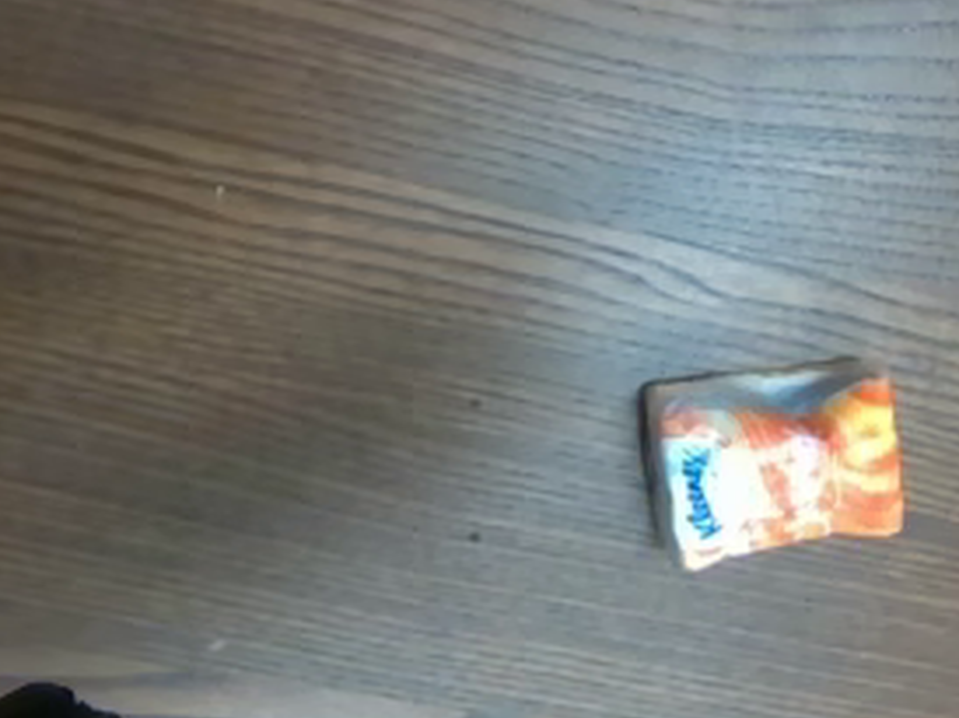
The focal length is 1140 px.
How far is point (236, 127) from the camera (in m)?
0.34
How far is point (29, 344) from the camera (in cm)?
33.6
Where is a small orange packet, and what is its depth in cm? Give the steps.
Location: (771, 450)
Endpoints: (653, 479), (896, 447)
Apparent size = √((896 - 653)² + (479 - 447)²) = 245 px
Actual size ≈ 7.4 cm
Depth = focal length × actual size / apparent size = 1140 × 7.4 / 245 = 34.4 cm
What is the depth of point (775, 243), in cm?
36.4
